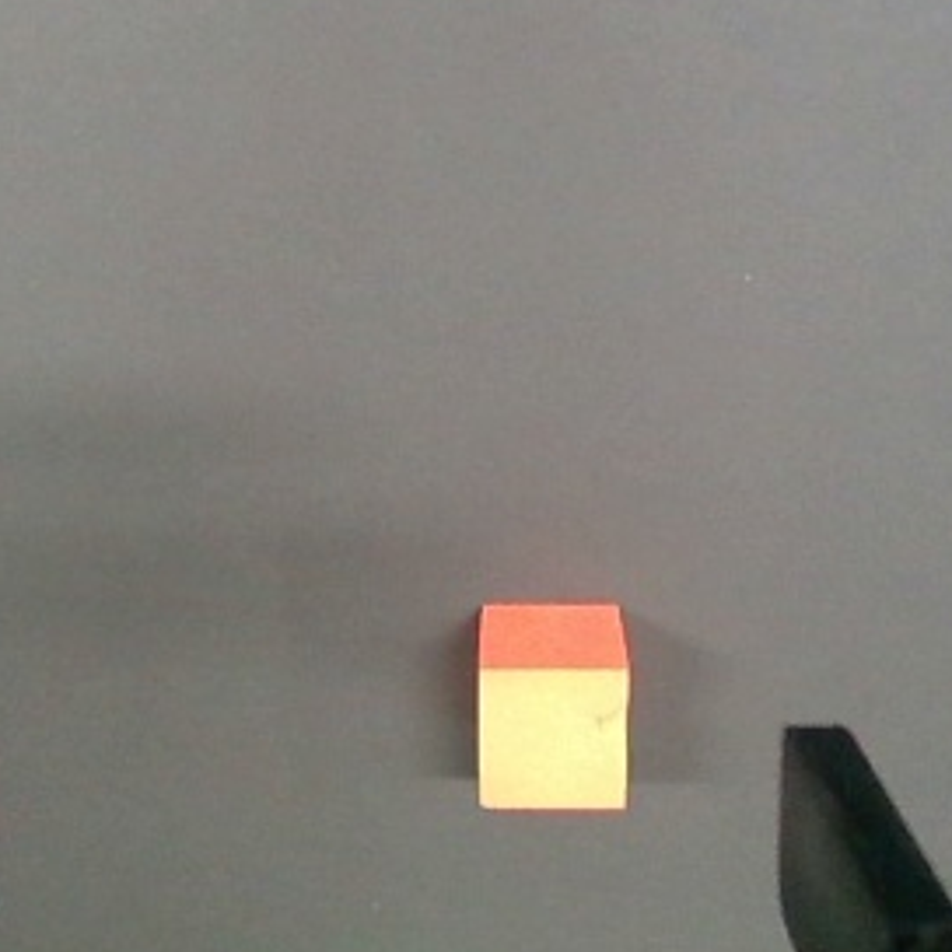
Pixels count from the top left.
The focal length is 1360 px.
Q1. Set the gripper width for the orange block located at [551, 659]: how wide is it?
A1. 59 mm

